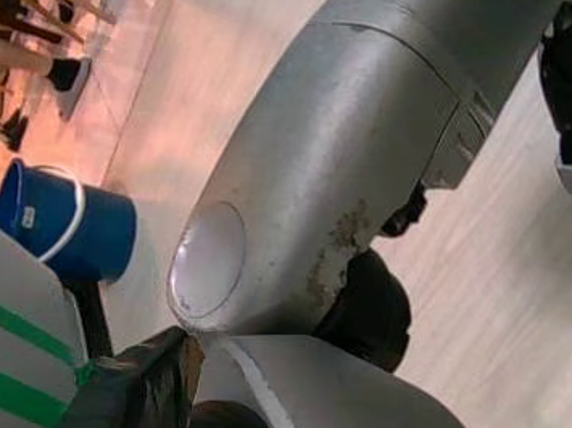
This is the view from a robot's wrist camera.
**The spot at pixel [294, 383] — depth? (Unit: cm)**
around 17.2 centimeters

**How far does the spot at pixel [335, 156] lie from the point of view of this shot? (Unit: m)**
around 0.219 meters

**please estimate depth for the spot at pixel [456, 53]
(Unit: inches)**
around 9.7 inches

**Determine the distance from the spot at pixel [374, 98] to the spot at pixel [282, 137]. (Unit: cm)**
around 3.4 centimeters

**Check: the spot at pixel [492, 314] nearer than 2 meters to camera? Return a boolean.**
true

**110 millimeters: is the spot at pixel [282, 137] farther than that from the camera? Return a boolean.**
true

